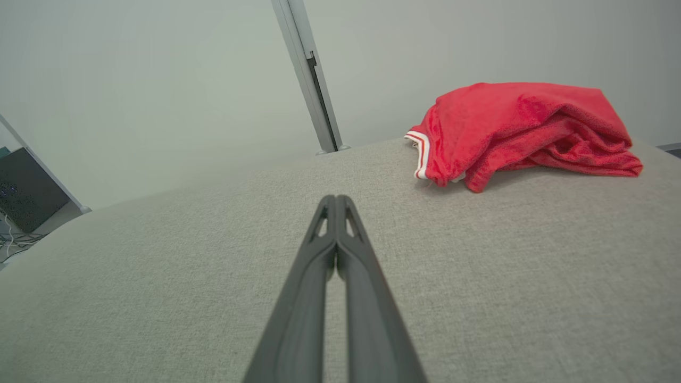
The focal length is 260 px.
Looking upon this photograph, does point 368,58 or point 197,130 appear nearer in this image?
point 368,58

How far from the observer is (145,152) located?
0.834 metres

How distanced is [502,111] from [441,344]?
22.0cm

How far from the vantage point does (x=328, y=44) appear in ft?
2.049

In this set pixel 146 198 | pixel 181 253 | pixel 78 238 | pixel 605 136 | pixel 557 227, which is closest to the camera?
pixel 557 227

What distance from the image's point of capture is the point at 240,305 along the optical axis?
0.742 ft

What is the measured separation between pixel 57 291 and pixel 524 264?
519 millimetres

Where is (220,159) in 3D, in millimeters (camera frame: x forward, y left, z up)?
(827, 376, 95)

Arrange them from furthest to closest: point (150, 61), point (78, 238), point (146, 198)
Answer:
point (150, 61)
point (146, 198)
point (78, 238)

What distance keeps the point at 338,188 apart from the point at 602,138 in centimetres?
28.0

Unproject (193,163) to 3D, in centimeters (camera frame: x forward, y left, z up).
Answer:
(84.3, 47.0, 8.5)

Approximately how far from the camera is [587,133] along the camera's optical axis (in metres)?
0.240

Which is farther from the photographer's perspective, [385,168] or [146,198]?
[146,198]

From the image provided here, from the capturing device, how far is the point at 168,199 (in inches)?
18.74

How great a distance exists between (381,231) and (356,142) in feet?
1.778

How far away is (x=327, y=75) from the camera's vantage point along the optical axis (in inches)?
26.25

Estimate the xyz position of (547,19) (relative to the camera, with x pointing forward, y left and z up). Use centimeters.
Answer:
(55.9, -46.8, 38.0)

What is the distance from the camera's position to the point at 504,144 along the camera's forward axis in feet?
0.830

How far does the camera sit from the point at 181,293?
0.834ft

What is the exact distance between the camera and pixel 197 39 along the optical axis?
2.086 feet

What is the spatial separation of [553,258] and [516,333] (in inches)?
2.78

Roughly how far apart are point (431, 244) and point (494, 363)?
0.314 feet

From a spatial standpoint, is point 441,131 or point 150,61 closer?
point 441,131
